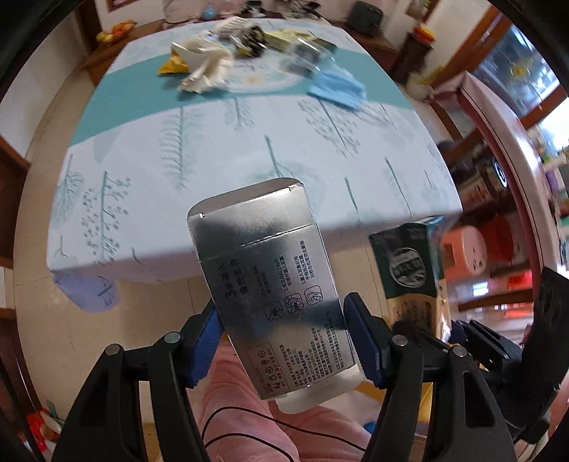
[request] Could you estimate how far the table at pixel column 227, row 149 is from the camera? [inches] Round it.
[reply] 9 inches.
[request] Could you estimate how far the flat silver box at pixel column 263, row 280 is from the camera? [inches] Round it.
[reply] 4 inches.
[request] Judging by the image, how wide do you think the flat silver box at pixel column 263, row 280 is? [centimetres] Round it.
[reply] 6 centimetres.
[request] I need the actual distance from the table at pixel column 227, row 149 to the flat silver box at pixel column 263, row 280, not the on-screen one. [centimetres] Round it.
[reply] 20 centimetres.
